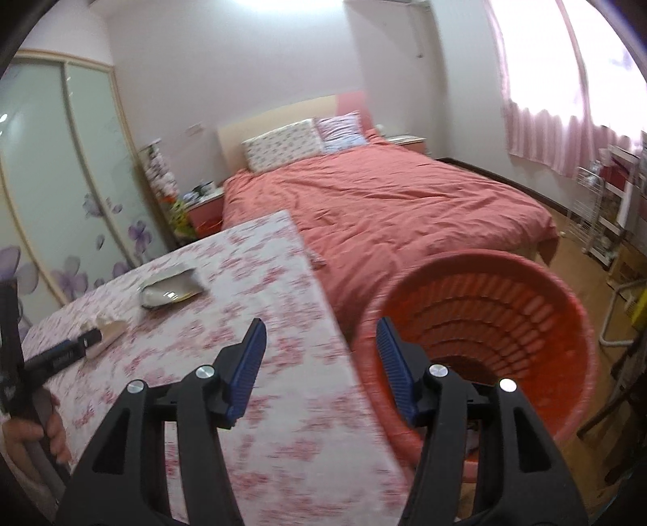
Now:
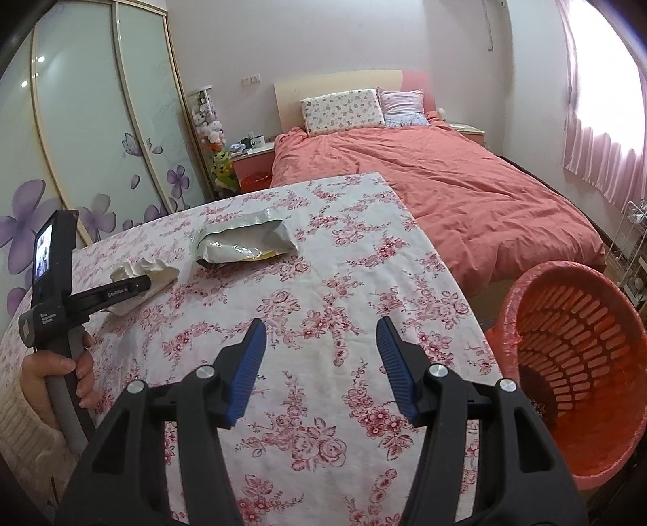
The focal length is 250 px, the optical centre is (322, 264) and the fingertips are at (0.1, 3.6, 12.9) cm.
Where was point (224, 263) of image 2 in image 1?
[158, 306]
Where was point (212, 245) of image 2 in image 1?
[149, 294]
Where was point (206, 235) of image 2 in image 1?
[144, 287]
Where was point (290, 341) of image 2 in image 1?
[196, 353]
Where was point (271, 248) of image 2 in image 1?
[189, 290]
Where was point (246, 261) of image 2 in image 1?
[173, 302]
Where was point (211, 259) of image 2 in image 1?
[148, 305]
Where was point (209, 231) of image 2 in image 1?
[145, 284]
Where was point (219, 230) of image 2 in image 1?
[152, 282]
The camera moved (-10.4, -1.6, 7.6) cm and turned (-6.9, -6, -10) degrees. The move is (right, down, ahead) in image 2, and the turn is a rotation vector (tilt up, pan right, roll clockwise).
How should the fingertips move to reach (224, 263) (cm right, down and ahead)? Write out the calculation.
Same point in image 1: (158, 306)
Lens distortion: too large to triangulate
Estimated depth ≈ 25.7 cm
Right of the camera ≈ -10.6 cm
Down from the camera ≈ -0.1 cm
From the fingertips = (right, down, depth) - fingertips = (-10.6, -0.1, 25.7) - (0.1, 3.6, 12.9) = (-10.7, -3.7, 12.8) cm
Would closing now pinch that exact spot? no
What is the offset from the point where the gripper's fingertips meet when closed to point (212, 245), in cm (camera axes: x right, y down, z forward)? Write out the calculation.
Same point in image 1: (149, 294)
Lens distortion: too large to triangulate
Estimated depth ≈ 25.4 cm
Right of the camera ≈ -12.0 cm
Down from the camera ≈ -2.1 cm
From the fingertips = (right, down, depth) - fingertips = (-12.0, -2.1, 25.4) - (0.1, 3.6, 12.9) = (-12.1, -5.7, 12.5) cm
Would closing now pinch that exact spot? no
